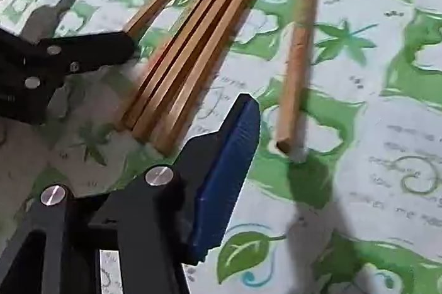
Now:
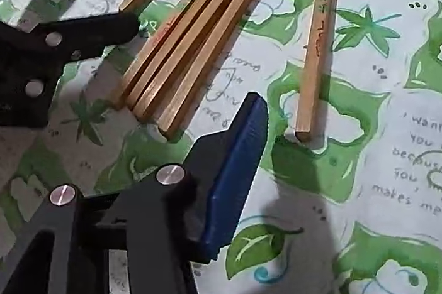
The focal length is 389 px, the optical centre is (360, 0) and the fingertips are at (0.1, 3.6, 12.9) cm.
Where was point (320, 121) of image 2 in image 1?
[300, 133]
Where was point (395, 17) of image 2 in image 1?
[372, 27]
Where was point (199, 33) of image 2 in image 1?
[191, 53]
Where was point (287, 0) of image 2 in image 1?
[270, 18]
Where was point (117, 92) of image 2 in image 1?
[118, 114]
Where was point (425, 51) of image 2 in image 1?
[401, 58]
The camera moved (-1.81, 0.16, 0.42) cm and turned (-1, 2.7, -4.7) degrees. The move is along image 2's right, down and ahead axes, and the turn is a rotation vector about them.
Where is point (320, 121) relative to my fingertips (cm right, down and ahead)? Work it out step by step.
In image 1: (300, 133)
Lens distortion: small
Corrected for the turn = (300, 133) rotated by (1, -2.7, 4.7) degrees = (271, 121)
Parallax in x = 271 - 320 = -49 px
Pixels from centre = 271 - 360 = -89 px
Depth = (focal length * move right - pixels from centre * move ahead) / parallax = (389 * (-1.81) - (-89) * 0.42) / (-49) = (-704.09 - (-37.38)) / (-49) = -666.71 / (-49) = 13.6 cm
Right of the camera ~ -1.5 cm
Down from the camera ~ 4.4 cm
Offset = (right, down, depth) - fingertips = (-1.5, 4.4, 13.6) - (0.1, 3.6, 12.9) = (-1.6, 0.8, 0.7) cm
Would the fingertips close on that exact spot? yes
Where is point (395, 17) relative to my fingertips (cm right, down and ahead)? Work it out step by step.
In image 1: (372, 27)
Lens distortion: small
Corrected for the turn = (372, 27) rotated by (1, -2.7, 4.7) degrees = (352, 20)
Parallax in x = 352 - 395 = -43 px
Pixels from centre = 352 - 360 = -8 px
Depth = (focal length * move right - pixels from centre * move ahead) / parallax = (389 * (-1.81) - (-8) * 0.42) / (-43) = (-704.09 - (-3.36)) / (-43) = -700.73 / (-43) = 16.3 cm
Right of the camera = (x - centre x) * depth / focal length = (395 - 360) * 16.3 / 389 = 1.5 cm
Down from the camera = (y - centre y) * depth / focal length = (17 - 0) * 16.3 / 389 = 0.7 cm
Offset = (right, down, depth) - fingertips = (1.5, 0.7, 16.3) - (0.1, 3.6, 12.9) = (1.4, -2.9, 3.4) cm
Would the fingertips close on that exact spot? no
